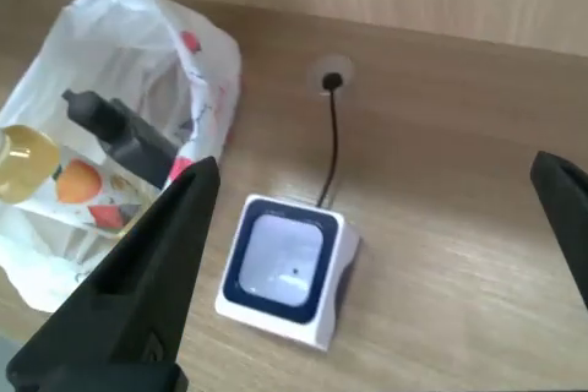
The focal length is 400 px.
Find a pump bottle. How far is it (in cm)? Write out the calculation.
Position in the image: (123, 135)
Edge pixels: (104, 150), (134, 113)
Apparent span = √((134 − 104)² + (150 − 113)²) = 48 px
Physical span ≈ 4.6 cm
Distance = focal length × physical span ÷ apparent span = 400 × 4.6 ÷ 48 = 38.3 cm
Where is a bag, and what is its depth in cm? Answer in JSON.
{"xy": [25, 263], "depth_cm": 37.5}
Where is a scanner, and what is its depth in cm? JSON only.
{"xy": [284, 263], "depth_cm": 33.5}
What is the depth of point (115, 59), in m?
0.471
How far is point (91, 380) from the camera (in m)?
0.061
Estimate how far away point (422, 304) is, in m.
0.354
